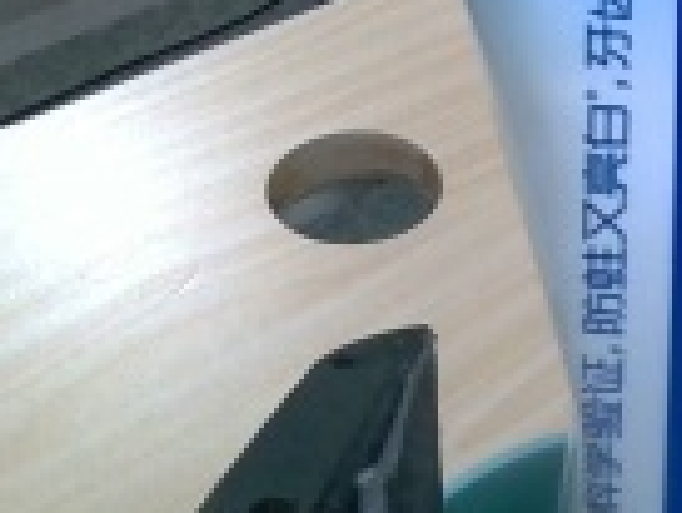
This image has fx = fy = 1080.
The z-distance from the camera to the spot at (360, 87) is 359 millimeters.
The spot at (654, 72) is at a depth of 67 millimeters.
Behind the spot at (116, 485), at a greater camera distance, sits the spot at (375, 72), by 110 millimeters.
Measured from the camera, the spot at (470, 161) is 329 millimeters away.
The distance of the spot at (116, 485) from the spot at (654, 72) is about 208 millimeters.
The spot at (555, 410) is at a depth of 258 millimeters.
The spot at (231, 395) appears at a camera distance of 270 millimeters.
